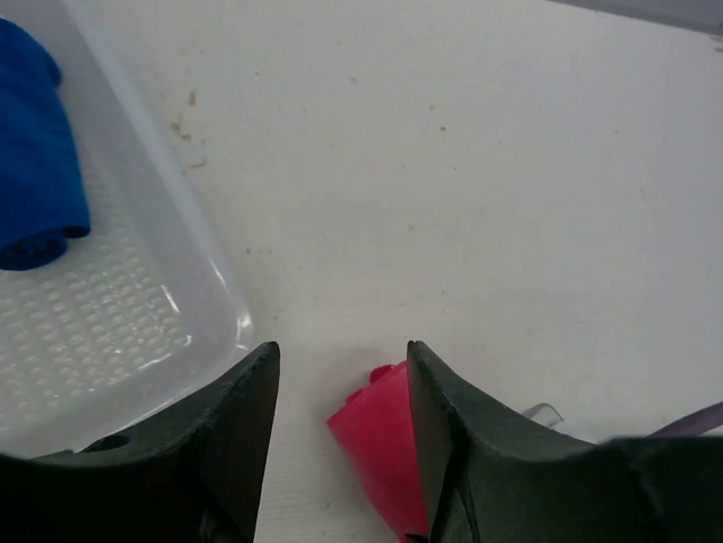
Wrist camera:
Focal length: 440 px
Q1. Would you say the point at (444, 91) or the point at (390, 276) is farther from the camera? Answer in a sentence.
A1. The point at (444, 91) is further.

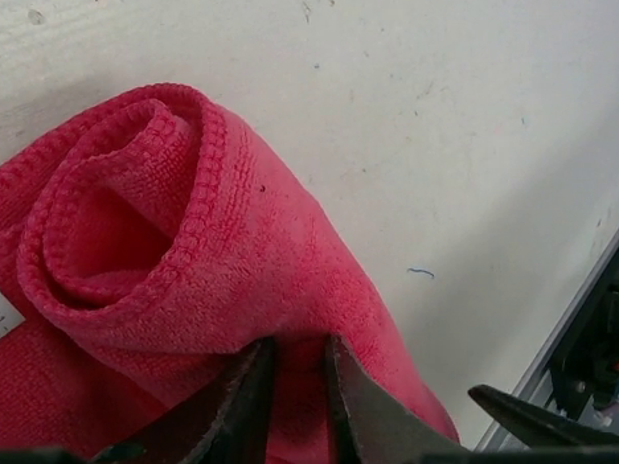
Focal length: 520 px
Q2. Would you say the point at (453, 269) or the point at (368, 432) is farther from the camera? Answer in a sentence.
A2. The point at (453, 269) is further.

